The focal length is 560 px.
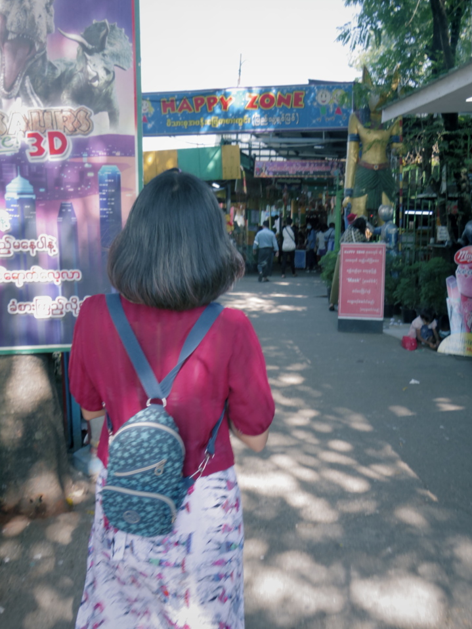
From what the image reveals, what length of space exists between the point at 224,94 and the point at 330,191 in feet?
19.9

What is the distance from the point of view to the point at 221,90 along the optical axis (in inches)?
558

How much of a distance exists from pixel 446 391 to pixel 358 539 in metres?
2.95

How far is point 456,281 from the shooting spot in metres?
6.97

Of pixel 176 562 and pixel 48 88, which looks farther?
pixel 48 88

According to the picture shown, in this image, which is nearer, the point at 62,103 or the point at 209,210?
the point at 209,210

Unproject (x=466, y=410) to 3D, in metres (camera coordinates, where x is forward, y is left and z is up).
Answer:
(5.15, -2.14, -0.89)

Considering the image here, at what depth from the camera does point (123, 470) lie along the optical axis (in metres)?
1.42

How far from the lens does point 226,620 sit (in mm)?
1713

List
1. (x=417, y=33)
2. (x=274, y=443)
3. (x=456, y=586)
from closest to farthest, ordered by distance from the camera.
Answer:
(x=456, y=586) < (x=274, y=443) < (x=417, y=33)

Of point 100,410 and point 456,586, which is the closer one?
point 100,410

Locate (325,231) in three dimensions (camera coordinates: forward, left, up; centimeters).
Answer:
(1857, -304, 283)

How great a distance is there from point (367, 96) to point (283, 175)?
599 cm

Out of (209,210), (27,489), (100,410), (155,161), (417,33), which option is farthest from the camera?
(155,161)

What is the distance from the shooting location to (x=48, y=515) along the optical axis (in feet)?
11.3

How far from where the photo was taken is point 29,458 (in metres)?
3.44

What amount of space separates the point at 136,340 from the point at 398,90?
33.6 feet

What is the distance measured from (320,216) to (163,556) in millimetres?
18747

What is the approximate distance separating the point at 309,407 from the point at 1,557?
9.71 ft

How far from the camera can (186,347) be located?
60.2 inches

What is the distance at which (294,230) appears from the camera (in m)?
19.3

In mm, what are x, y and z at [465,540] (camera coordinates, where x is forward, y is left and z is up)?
(3174, -1291, -1261)

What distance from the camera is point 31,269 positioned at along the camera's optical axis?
3.12 m
